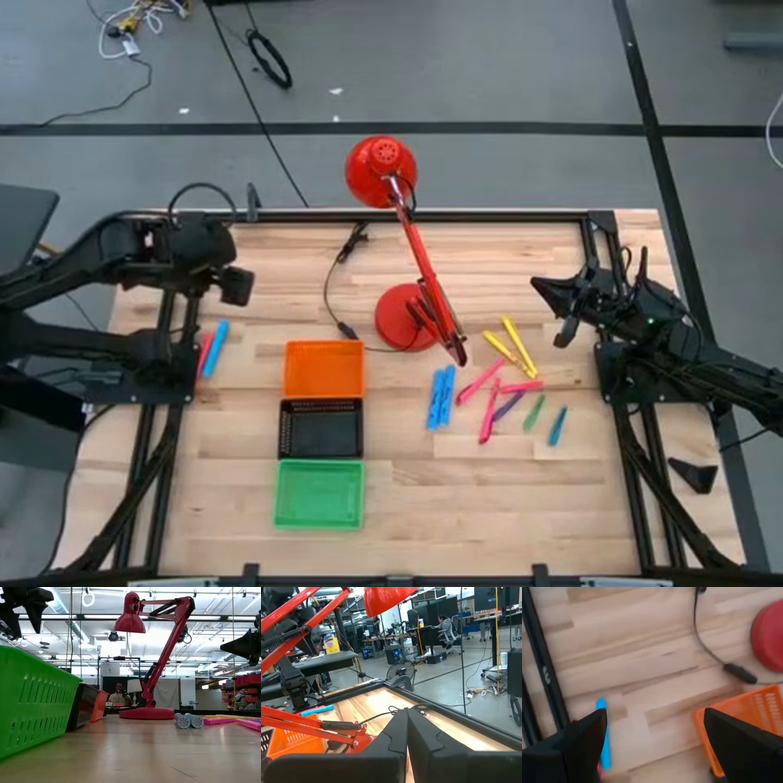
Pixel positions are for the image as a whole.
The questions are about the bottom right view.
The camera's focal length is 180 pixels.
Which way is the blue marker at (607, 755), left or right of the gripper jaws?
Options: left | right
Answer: left
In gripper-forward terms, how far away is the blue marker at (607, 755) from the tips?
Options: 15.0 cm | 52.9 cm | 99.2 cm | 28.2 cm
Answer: 15.0 cm
